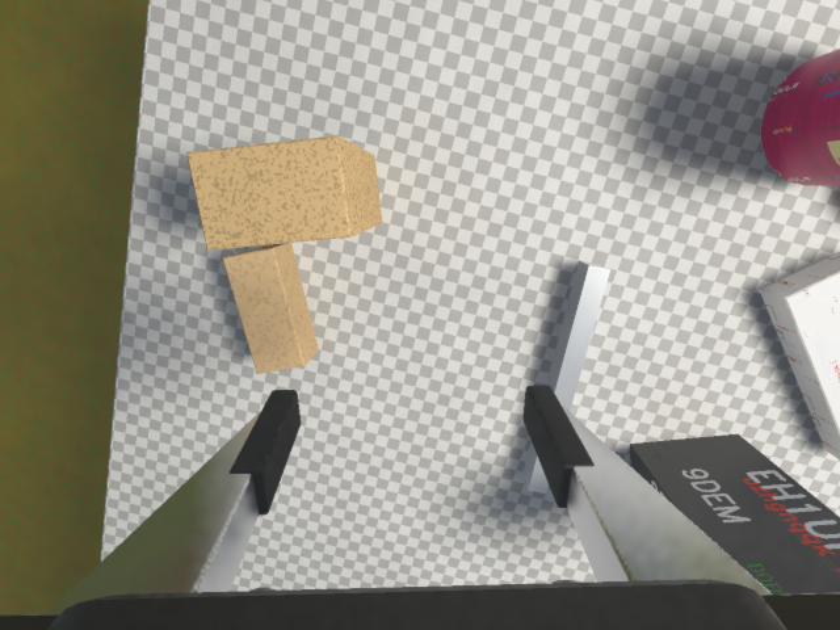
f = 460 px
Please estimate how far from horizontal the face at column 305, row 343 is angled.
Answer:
89°
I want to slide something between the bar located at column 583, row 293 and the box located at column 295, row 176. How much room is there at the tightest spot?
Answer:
12 centimetres
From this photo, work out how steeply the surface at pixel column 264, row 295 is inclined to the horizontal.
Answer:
0°
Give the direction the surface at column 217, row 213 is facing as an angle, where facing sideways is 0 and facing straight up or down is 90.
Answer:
90°
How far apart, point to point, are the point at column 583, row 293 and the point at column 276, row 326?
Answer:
18 centimetres
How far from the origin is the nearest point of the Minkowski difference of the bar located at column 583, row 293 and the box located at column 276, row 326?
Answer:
15 centimetres
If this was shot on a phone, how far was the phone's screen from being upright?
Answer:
75°
